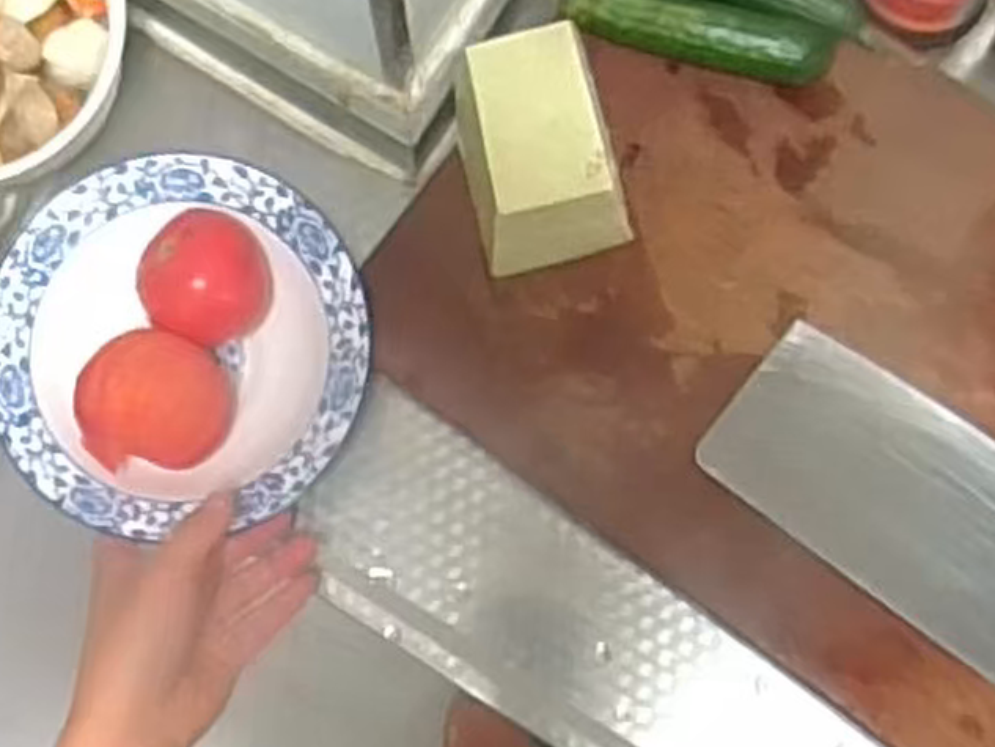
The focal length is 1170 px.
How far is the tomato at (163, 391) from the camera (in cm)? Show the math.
Edge pixels: (73, 399), (234, 399)
True size ~ 7.5 cm
Size in pixels = 234 - 73 = 161 px
Distance from the camera = focal length * true size / size in pixels = 1170 * 7.5 / 161 = 54.5 cm
